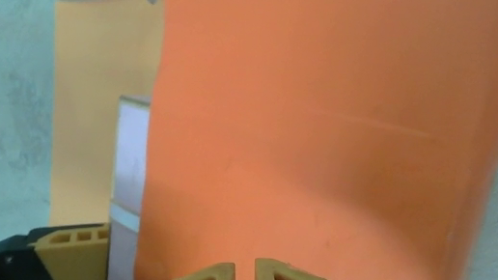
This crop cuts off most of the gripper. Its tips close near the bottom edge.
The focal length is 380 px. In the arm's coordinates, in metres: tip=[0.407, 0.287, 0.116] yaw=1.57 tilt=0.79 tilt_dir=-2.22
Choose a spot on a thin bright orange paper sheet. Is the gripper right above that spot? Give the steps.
Thin bright orange paper sheet: at (354, 65)
Spot straight below the gripper: (357, 226)
Error right in the picture ≈ -0.002 m
Error up in the picture ≈ 0.062 m
Picture right, in the arm's axes = (cos(yaw), sin(yaw)) = (cos(1.57), sin(1.57)) = (0.001, 1.000)
Picture up, in the arm's axes = (-sin(yaw), cos(yaw)) = (-1.000, 0.001)
Move = error right × picture right + error up × picture up = -0.002 × (0.001, 1.000) + 0.062 × (-1.000, 0.001) = (-0.062, -0.002) m
Goal = tip + move = (0.407, 0.287) + (-0.062, -0.002) = (0.345, 0.285) m
Distance to move = √((-0.062)² + (-0.002)²) = 0.062 m
Lined up (within 0.02 m)? 0.062 ≥ 0.02, so no
